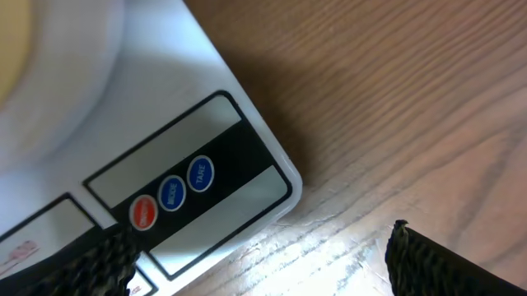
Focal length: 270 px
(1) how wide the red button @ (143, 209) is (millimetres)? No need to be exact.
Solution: 11 mm
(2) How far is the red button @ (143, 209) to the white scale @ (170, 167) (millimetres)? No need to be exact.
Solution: 21 mm
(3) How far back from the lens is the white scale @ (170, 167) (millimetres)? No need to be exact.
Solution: 108 mm
